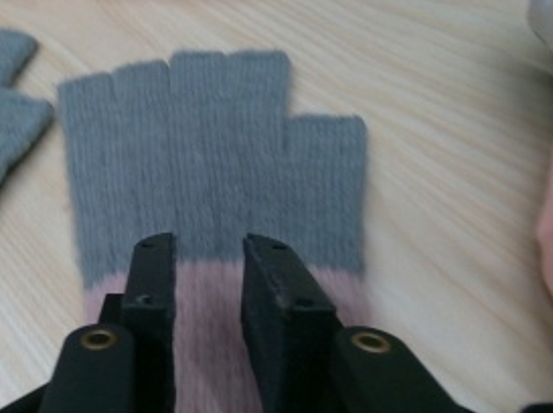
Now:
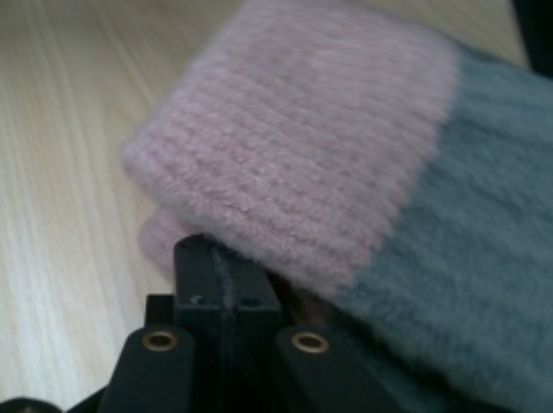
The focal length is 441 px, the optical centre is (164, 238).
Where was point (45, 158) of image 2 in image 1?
out of view
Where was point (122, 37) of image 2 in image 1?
out of view
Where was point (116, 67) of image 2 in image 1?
out of view
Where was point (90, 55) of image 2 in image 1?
out of view
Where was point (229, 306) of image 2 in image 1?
on the gripper
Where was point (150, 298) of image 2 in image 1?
on the gripper
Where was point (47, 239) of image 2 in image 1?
out of view
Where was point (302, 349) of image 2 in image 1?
on the gripper
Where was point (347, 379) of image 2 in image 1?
on the gripper
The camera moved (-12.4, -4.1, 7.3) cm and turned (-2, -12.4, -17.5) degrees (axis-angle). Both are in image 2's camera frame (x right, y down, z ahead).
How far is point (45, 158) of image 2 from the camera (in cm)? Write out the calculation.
In image 1: out of view, so can't triangulate
Depth ≈ 15.2 cm
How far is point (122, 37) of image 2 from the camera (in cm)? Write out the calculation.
In image 1: out of view, so can't triangulate
Depth ≈ 17.4 cm
